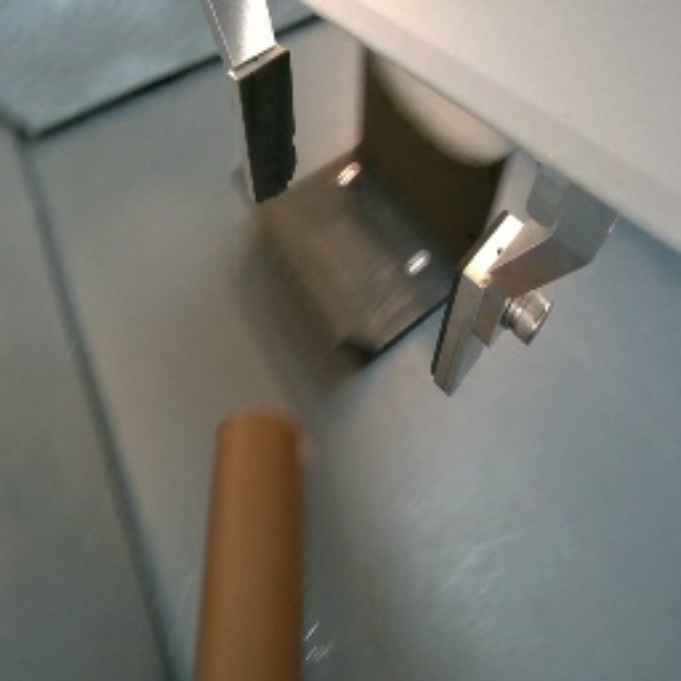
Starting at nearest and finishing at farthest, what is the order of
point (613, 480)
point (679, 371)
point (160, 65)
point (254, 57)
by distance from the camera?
point (254, 57), point (613, 480), point (679, 371), point (160, 65)

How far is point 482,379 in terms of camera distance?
0.238m

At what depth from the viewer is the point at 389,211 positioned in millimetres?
286

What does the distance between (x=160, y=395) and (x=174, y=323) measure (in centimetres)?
3.8

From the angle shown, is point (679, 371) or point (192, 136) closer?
point (679, 371)

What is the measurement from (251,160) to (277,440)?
90mm

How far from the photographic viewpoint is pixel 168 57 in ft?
1.176

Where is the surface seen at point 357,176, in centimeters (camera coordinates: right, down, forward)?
(1.8, -8.9, 30.1)

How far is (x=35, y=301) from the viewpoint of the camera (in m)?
0.241

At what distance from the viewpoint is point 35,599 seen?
0.513 feet

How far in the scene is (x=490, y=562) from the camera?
7.74 inches

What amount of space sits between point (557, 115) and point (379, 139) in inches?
9.39

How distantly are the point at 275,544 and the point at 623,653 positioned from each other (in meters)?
0.157

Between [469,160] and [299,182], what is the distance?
125mm

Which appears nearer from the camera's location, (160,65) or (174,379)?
(174,379)

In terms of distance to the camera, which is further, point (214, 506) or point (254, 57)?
point (214, 506)

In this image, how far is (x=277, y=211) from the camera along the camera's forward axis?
26.7 cm

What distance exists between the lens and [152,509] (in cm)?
20.9

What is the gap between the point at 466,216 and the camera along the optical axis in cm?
24.2

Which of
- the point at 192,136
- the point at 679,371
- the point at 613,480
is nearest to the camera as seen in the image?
the point at 613,480

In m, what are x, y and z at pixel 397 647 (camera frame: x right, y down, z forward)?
(0.029, 0.102, 0.182)

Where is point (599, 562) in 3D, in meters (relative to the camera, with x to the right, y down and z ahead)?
(0.127, 0.080, 0.196)

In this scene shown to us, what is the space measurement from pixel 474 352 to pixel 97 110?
0.358 meters
